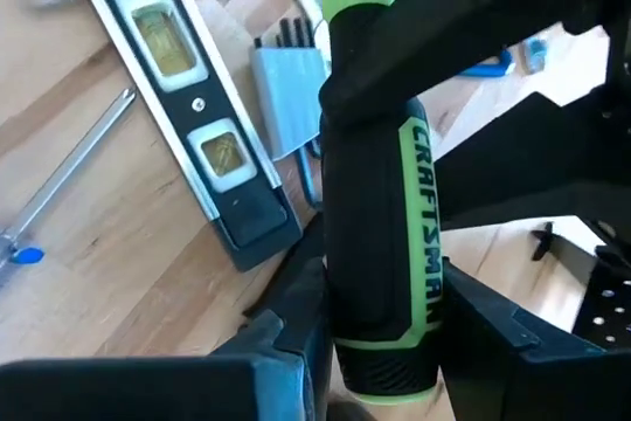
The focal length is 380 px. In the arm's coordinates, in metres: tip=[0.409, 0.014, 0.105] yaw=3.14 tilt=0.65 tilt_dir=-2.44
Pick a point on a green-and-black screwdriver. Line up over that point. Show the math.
Green-and-black screwdriver: at (375, 200)
Going straight down, the gripper lands at: (269, 255)
Error right in the picture ≈ -0.021 m (measured in the arm's xy plane; from this camera angle, the point appears right of the landing spot)
Error up in the picture ≈ 0.020 m
Picture right, in the arm's axes = (cos(yaw), sin(yaw)) = (cos(3.14), sin(3.14)) = (-1.000, 0.002)
Picture up, in the arm's axes = (-sin(yaw), cos(yaw)) = (-0.002, -1.000)
Move = error right × picture right + error up × picture up = -0.021 × (-1.000, 0.002) + 0.020 × (-0.002, -1.000) = (0.021, -0.020) m
New position = tip + move = (0.409, 0.014) + (0.021, -0.020) = (0.430, -0.006) m
Distance to move = √(0.021² + (-0.020)²) = 0.029 m
Already lined up (within 0.02 m)? 0.029 ≥ 0.02, so no
